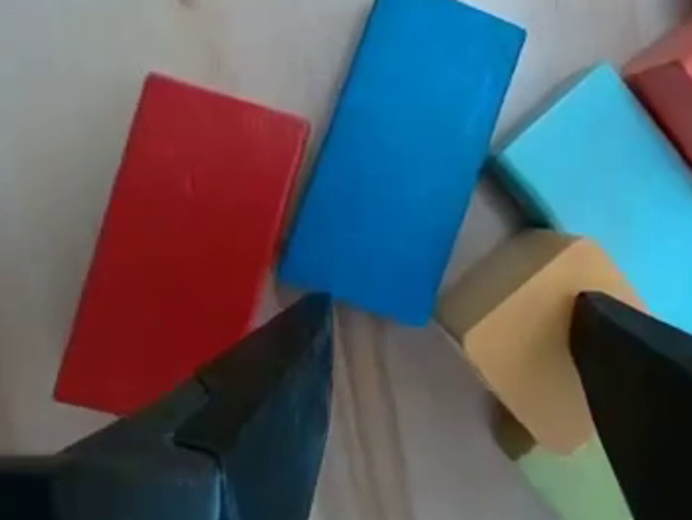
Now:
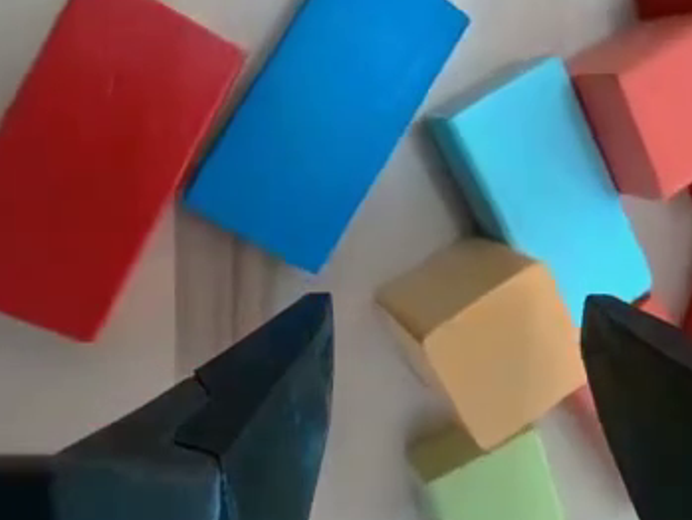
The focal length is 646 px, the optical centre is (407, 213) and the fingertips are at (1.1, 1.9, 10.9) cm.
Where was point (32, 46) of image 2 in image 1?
[114, 163]
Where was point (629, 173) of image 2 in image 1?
out of view
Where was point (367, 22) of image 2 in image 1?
[422, 62]
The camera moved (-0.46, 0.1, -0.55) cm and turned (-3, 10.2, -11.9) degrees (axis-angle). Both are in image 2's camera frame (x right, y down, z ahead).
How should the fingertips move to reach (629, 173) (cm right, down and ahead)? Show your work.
Same point in image 1: out of view, so can't triangulate
Depth ≈ 13.7 cm
Right of the camera = (x − centre x) × depth ÷ focal length = (629 − 407) × 13.7 ÷ 646 = 4.7 cm
Down from the camera = (y − centre y) × depth ÷ focal length = (173 − 213) × 13.7 ÷ 646 = -0.8 cm
Offset = (right, down, depth) − fingertips = (4.7, -0.8, 13.7) − (1.1, 1.9, 10.9) = (3.6, -2.7, 2.8) cm
Between the fingers? no
